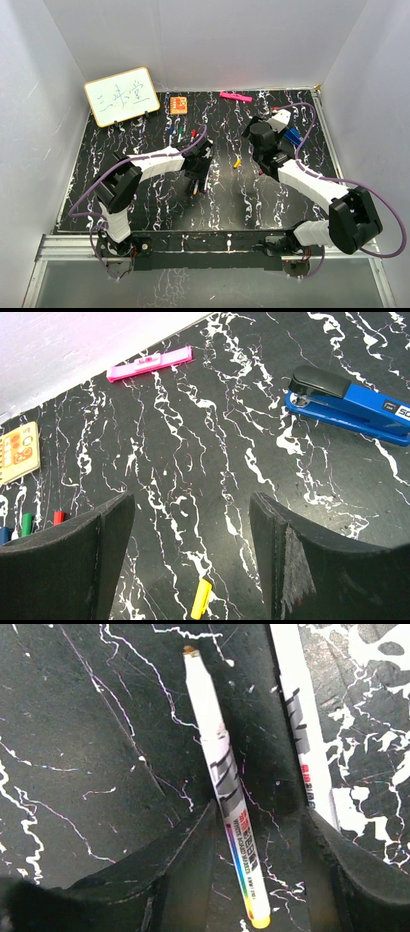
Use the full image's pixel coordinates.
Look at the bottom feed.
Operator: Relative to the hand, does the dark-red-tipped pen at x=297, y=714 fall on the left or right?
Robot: right
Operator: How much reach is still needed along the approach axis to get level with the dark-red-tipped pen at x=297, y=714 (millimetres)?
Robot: around 14mm
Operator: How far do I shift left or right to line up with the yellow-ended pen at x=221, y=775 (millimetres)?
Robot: left: 13mm
